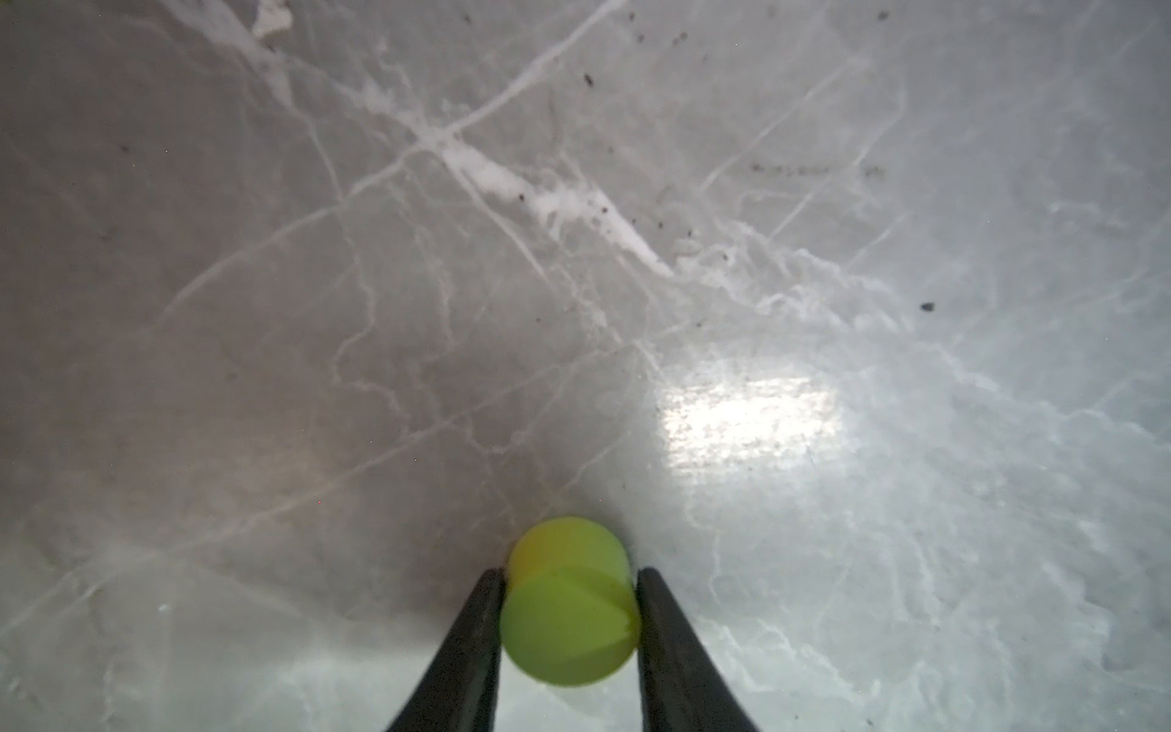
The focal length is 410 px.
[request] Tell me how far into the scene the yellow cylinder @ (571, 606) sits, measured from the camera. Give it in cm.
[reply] approximately 8.1 centimeters
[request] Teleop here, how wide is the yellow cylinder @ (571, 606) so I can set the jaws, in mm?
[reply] approximately 27 millimeters
